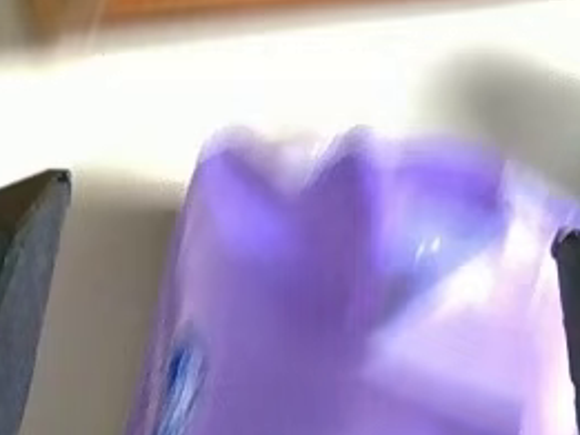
The spot at x=321, y=107 appears at a camera distance of 224 millimetres.
The spot at x=14, y=309 and the spot at x=574, y=340 differ in depth, and the closer of them is the spot at x=14, y=309.
From the camera's viewpoint, the farther of the spot at x=523, y=120 and the spot at x=25, y=145 is the spot at x=523, y=120.
The photo places the spot at x=167, y=7 at a depth of 211 millimetres.
